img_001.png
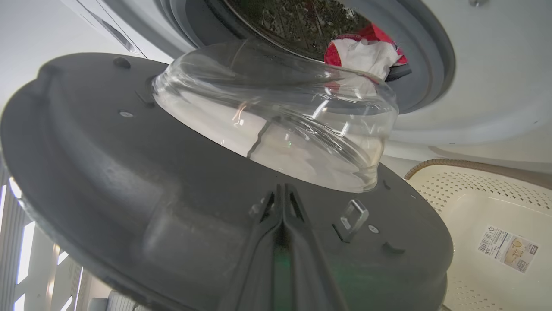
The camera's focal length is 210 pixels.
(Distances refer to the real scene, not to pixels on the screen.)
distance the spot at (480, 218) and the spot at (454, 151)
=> I'd say 14.7 cm.
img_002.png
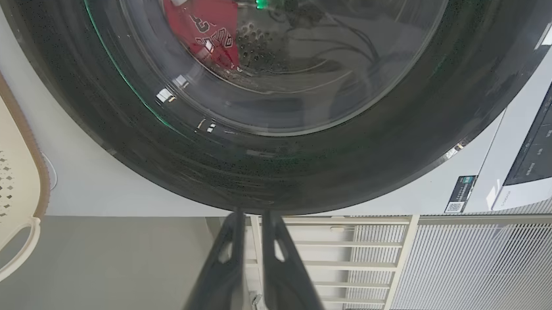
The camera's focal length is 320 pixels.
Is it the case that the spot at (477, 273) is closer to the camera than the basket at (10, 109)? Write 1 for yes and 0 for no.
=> 0
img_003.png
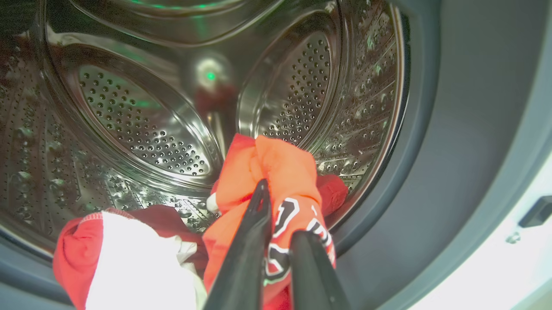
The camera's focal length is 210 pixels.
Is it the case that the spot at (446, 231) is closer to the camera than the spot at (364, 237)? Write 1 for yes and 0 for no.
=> 1
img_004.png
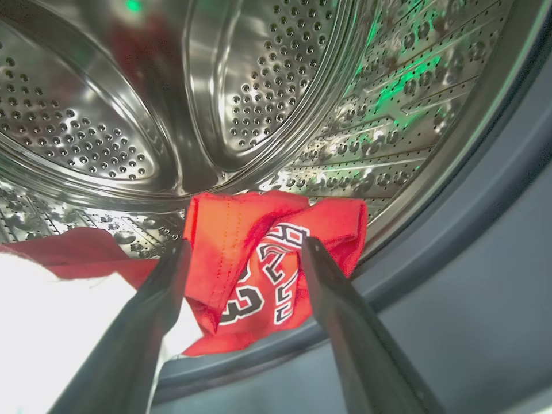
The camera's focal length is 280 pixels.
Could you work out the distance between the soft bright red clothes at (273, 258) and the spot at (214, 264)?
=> Somewhere around 2.5 cm.
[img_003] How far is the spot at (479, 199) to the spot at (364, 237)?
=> About 7.4 cm apart.
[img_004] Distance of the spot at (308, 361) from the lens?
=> 13.6 cm from the camera.
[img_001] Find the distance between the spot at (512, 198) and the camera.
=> The depth is 36.3 cm.
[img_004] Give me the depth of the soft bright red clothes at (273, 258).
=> The depth is 12.0 cm.
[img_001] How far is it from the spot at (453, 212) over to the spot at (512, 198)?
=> Best guess: 10.1 cm.
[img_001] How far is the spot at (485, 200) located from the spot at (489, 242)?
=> roughly 9.6 cm
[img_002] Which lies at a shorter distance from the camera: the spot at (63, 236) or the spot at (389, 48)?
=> The spot at (389, 48) is in front.
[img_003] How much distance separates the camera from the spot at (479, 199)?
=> 8.3 cm, roughly.
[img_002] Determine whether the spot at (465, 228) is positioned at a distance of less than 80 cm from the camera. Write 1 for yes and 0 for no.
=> 0
